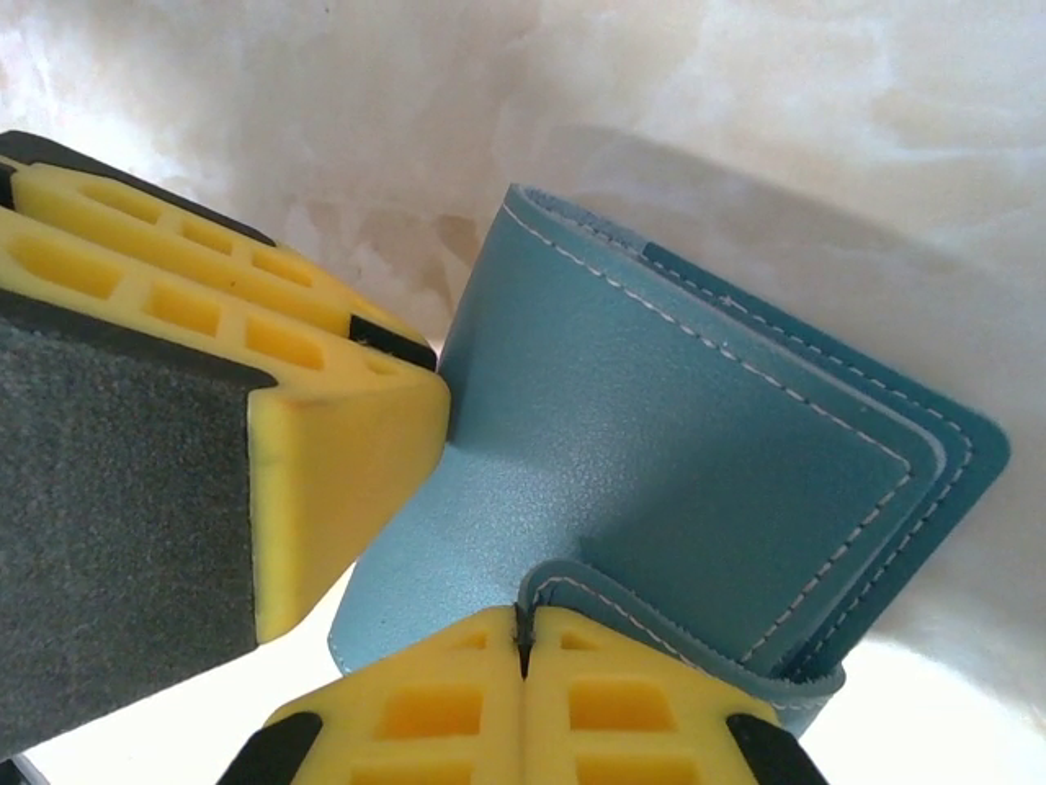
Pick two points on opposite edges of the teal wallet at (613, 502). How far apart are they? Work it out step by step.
True size ≈ 6.9 cm
Edges: (449, 434), (878, 612)
Size in pixels = √((878 - 449)² + (612 - 434)²) = 464 px
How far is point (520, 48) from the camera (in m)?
0.111
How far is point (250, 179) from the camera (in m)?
0.151
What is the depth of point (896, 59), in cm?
8.5
